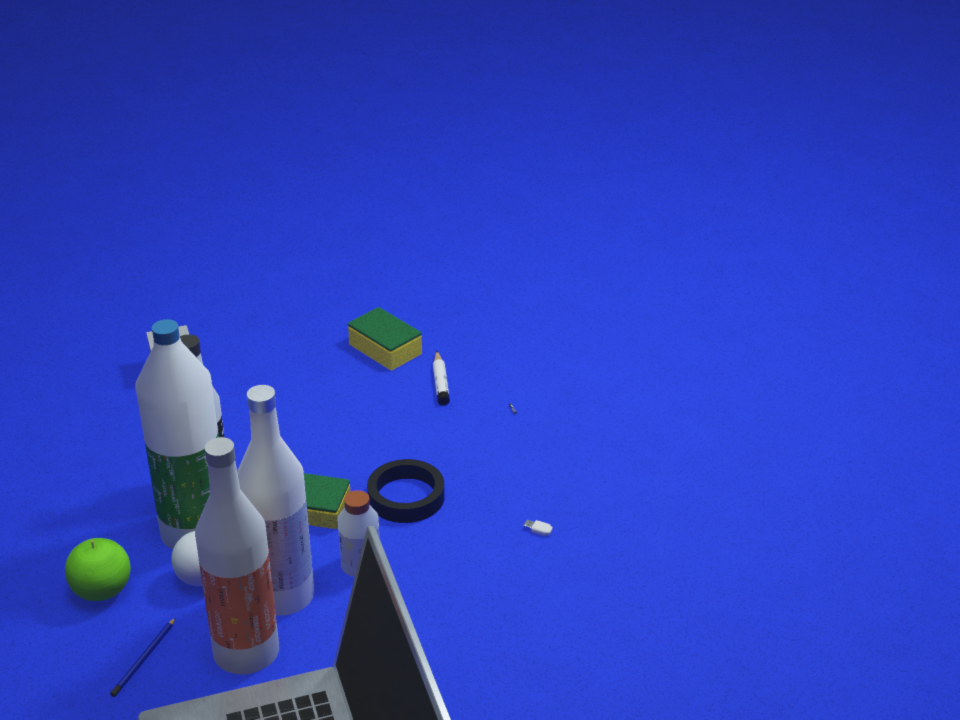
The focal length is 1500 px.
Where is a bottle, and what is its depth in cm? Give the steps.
Location: (176, 430)
Edges: (144, 438), (216, 426)
Size in pixels = sqrt((216 - 144)**2 + (438 - 426)**2) = 73 px
Real size ~ 8.5 cm
Depth = focal length * real size / size in pixels = 1500 * 8.5 / 73 = 174.7 cm
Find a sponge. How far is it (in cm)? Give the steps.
Location: (385, 338)
Edges: (354, 320), (415, 356)
Size in pixels = sqrt((415 - 354)**2 + (356 - 320)**2) = 71 px
Real size ~ 10.7 cm
Depth = focal length * real size / size in pixels = 1500 * 10.7 / 71 = 226.1 cm
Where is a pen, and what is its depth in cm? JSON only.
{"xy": [142, 658], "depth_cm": 171.1}
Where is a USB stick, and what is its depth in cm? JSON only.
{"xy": [538, 527], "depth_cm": 188.7}
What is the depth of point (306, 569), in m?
1.760
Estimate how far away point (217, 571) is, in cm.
161.0
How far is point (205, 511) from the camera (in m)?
1.596
